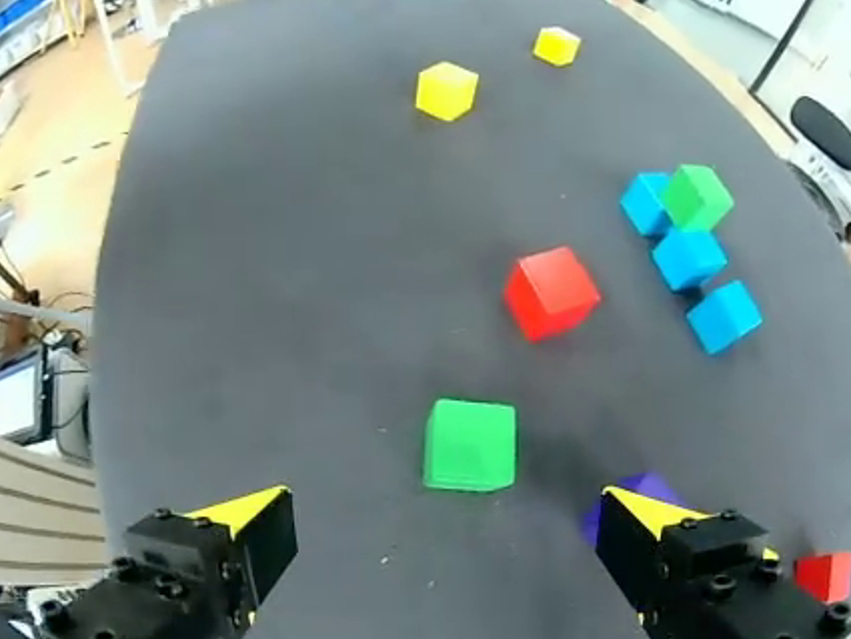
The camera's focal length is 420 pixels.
Input: Give the depth of the red cube located at (553, 295) relative to the camera. A rough figure will do.
Output: roughly 0.18 m
Input: Can you tell me whether the yellow cube located at (445, 85) or the green cube located at (469, 431) is closer to the camera?
Output: the green cube
Input: How far is the blue cube located at (725, 315) from where the picture was taken? A rough figure will do.
Output: roughly 0.20 m
Input: Measure the width of the green cube located at (469, 431) from the image. A rough figure will do.
Output: roughly 0.03 m
Input: Report the point-to-point distance between the red cube located at (553, 295) and the green cube located at (469, 431). A rough figure will do.
Output: roughly 0.07 m
